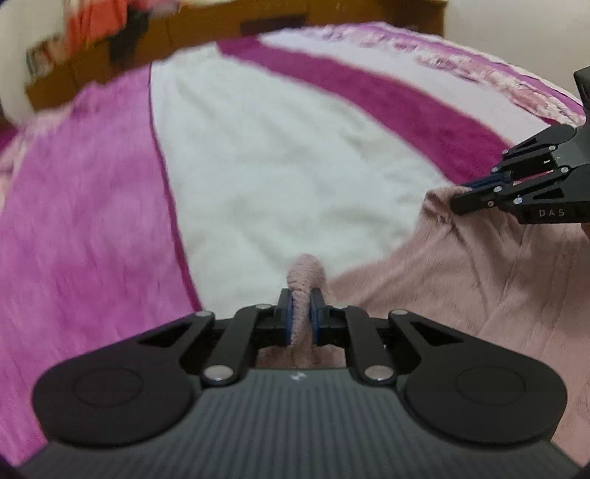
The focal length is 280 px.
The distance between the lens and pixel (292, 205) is 10 inches.
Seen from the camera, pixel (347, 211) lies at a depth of 10 inches.
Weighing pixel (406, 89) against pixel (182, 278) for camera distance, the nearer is pixel (182, 278).
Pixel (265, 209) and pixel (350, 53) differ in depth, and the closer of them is pixel (265, 209).
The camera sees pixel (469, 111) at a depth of 15 inches.
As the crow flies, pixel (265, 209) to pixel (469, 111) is 16 inches.
